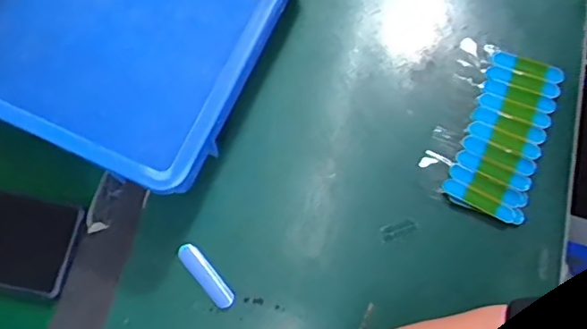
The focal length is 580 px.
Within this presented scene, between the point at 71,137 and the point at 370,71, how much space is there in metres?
0.27

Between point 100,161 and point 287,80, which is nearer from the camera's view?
point 100,161

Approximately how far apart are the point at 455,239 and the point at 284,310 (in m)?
0.15

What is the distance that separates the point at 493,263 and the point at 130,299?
297 millimetres

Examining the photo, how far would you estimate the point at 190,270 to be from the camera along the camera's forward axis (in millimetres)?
472

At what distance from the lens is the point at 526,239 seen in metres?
0.48

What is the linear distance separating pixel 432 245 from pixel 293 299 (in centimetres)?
12.3

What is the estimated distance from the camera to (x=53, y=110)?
20.74 inches

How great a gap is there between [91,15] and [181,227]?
0.759 feet

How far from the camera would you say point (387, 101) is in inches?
20.49

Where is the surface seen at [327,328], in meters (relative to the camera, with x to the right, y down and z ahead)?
(0.027, 0.131, 0.462)

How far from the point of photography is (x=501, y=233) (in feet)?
1.59

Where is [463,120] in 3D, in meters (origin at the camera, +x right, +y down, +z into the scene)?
(0.153, -0.040, 0.521)

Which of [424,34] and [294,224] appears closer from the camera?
[294,224]

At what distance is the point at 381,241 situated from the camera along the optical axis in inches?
19.07

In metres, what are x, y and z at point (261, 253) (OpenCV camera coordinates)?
(-0.026, 0.073, 0.474)

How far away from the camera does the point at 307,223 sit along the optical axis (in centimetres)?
48.5

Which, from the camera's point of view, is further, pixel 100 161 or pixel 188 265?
pixel 188 265

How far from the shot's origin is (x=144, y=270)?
47.3cm

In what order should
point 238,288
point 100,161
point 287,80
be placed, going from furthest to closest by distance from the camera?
point 287,80 > point 238,288 > point 100,161

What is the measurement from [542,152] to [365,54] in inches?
7.10

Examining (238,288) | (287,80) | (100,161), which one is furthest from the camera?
(287,80)

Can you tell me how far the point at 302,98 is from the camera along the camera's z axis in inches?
20.09
